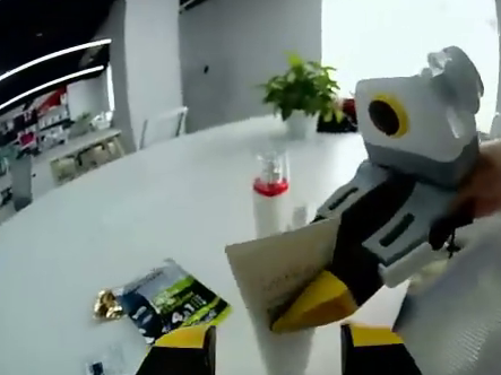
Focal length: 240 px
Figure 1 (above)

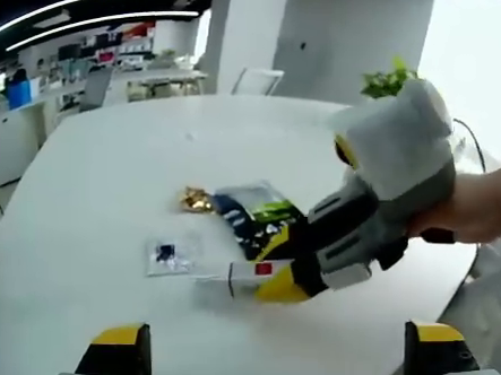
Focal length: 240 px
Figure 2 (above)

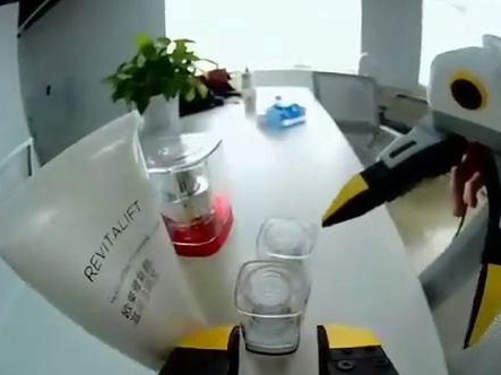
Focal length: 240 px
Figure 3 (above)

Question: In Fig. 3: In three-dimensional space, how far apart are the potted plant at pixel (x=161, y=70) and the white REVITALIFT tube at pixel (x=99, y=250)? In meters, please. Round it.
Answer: around 0.83 m

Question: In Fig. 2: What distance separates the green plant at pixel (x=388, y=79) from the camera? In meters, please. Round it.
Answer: around 0.88 m

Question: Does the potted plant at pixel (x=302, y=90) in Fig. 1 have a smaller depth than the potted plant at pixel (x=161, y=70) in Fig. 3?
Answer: nope

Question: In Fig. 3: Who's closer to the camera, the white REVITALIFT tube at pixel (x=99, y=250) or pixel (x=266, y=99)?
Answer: the white REVITALIFT tube at pixel (x=99, y=250)

